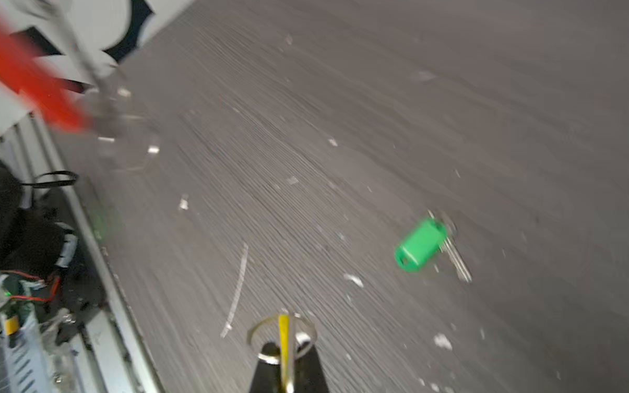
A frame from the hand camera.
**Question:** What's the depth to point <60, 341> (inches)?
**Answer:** Depth: 13.5 inches.

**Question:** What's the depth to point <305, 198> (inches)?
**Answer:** Depth: 13.8 inches.

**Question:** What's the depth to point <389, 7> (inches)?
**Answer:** Depth: 17.1 inches.

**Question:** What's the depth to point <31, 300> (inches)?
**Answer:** Depth: 13.8 inches.

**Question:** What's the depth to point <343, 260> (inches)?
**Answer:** Depth: 12.4 inches.

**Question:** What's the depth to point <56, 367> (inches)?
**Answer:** Depth: 13.3 inches.

